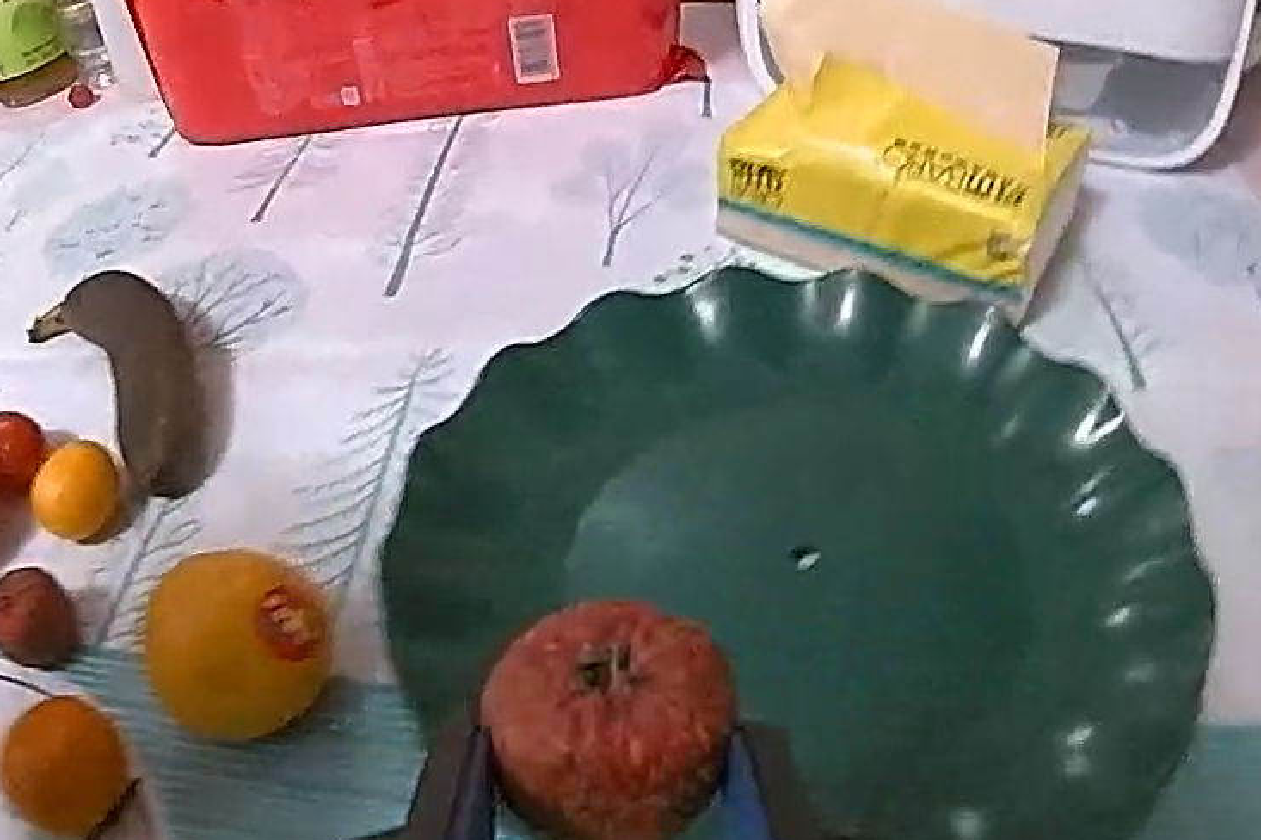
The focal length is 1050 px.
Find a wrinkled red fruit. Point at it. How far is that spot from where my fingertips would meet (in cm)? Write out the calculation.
Where the fingertips would meet: pixel (615, 767), depth ≈ 12.9 cm
Wrinkled red fruit: pixel (606, 725), depth ≈ 11.0 cm
Forward = object depth - fingertip depth = 11.0 - 12.9 = -1.9 cm
Right of the fingertips ≈ -0.1 cm
Down from the fingertips ≈ -1.0 cm
Straight-line distance = √(forward² + right² + down²) = √((-1.9)² + (-0.1)² + (-1.0)²) = 2.1 cm
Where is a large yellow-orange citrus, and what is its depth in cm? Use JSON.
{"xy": [238, 646], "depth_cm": 25.6}
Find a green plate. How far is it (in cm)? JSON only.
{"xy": [947, 534], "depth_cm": 30.7}
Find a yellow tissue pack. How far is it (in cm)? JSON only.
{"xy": [904, 179], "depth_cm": 36.8}
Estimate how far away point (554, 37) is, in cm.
49.6
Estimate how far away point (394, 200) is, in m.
0.476
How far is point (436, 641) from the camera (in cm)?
27.9
